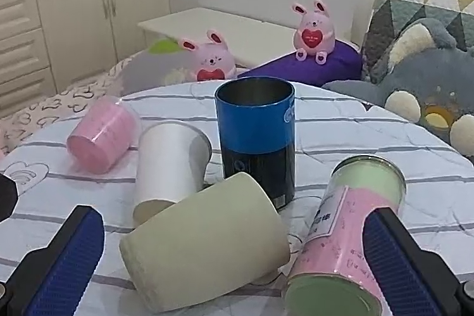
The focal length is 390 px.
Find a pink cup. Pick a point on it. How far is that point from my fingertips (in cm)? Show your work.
Where the fingertips would meet: pixel (235, 217), depth ~ 12.9 cm
Pink cup: pixel (99, 140), depth ~ 38.1 cm
Ahead = object depth - fingertip depth = 38.1 - 12.9 = 25.2 cm
Right of the fingertips ~ -13.6 cm
Down from the fingertips ~ -0.5 cm
Total distance = sqrt(ahead**2 + right**2 + down**2) = sqrt(25.2**2 + (-13.6)**2 + (-0.5)**2) = 28.6 cm
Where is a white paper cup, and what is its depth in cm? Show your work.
Location: (173, 161)
Edge pixels: (137, 171), (204, 177)
Size in pixels = sqrt((204 - 137)**2 + (177 - 171)**2) = 67 px
Actual size ~ 5.7 cm
Depth = focal length * actual size / size in pixels = 390 * 5.7 / 67 = 33.2 cm
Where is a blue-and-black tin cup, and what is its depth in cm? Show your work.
Location: (240, 120)
Edge pixels: (220, 143), (294, 142)
Size in pixels = sqrt((294 - 220)**2 + (143 - 142)**2) = 74 px
Actual size ~ 6.1 cm
Depth = focal length * actual size / size in pixels = 390 * 6.1 / 74 = 32.1 cm
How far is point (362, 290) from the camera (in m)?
0.199
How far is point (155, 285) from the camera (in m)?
0.227
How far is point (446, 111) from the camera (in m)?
0.787
